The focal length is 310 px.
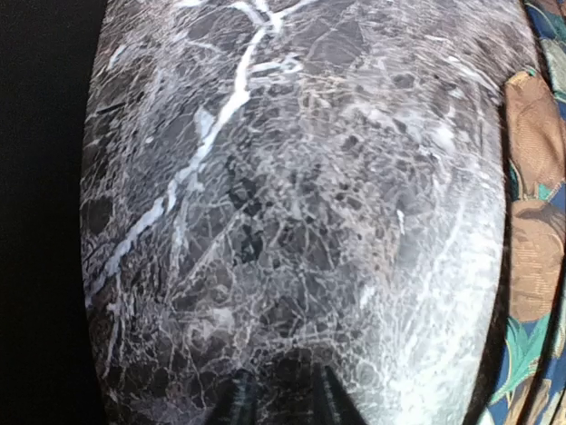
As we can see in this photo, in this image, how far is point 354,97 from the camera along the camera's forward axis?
116mm

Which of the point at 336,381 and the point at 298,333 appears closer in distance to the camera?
the point at 336,381

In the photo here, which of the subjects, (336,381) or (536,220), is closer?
(336,381)

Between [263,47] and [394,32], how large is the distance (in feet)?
0.20

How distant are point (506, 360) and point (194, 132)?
0.15 metres

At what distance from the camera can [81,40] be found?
0.12 meters

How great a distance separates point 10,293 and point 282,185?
0.334 ft

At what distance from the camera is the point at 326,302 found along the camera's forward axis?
0.343 feet

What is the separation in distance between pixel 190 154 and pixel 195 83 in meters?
0.03

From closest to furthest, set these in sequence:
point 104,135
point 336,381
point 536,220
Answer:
point 336,381 < point 536,220 < point 104,135

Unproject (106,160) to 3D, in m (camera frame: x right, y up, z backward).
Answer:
(-0.076, 0.023, -0.119)

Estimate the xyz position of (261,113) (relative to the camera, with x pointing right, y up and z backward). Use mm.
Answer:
(-8, 39, -117)

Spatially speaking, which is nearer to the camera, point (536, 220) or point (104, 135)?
point (536, 220)

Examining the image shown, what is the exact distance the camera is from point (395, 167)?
111 millimetres

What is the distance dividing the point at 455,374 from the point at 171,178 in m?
0.14

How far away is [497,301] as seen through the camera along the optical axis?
0.10 m

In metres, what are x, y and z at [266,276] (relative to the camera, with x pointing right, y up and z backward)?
(-0.006, -0.022, -0.107)

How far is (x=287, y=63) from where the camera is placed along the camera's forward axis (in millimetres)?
120

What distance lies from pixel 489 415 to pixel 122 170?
18.1cm

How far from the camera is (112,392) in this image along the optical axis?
0.338ft

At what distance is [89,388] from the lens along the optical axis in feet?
0.32

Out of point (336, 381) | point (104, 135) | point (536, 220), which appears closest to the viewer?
point (336, 381)

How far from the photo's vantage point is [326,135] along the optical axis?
114mm
